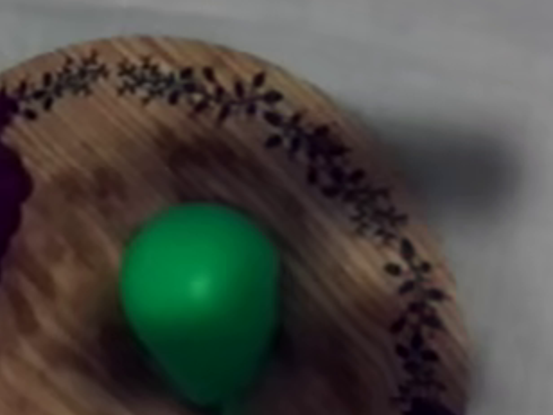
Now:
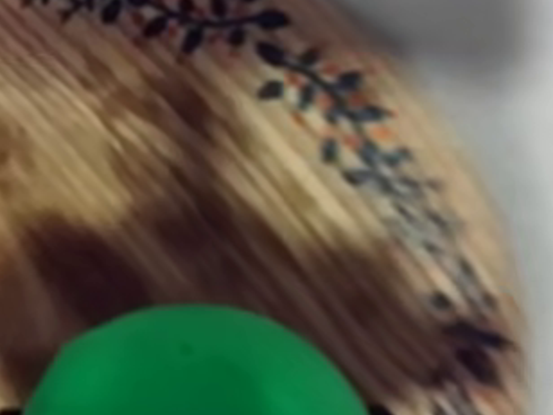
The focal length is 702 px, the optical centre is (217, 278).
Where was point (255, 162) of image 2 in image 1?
[266, 187]
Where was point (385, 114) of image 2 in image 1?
[345, 150]
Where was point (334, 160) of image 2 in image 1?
[316, 182]
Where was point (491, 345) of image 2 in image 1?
[432, 298]
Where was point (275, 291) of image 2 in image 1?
[283, 271]
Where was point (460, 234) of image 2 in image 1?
[401, 223]
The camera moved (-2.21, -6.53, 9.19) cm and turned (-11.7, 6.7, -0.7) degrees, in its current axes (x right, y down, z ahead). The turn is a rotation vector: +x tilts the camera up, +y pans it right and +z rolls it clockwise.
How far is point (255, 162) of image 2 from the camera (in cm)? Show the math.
Same point in image 1: (266, 187)
Lens distortion: small
Corrected for the turn = (266, 187) rotated by (11.7, -6.7, 0.7) degrees = (186, 35)
Shift in y = 35 - 162 = -127 px
Pixels from centre = 35 - 278 = -243 px
Depth = (focal length * move down - pixels from centre * move ahead) / shift = (702 * (-6.53) - (-243) * 9.19) / (-127) = (-4584.06 - (-2233.17)) / (-127) = -2350.89 / (-127) = 18.5 cm
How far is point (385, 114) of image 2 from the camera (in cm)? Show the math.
Same point in image 1: (345, 150)
Lens distortion: too large to triangulate
Depth by eye: about 17.5 cm
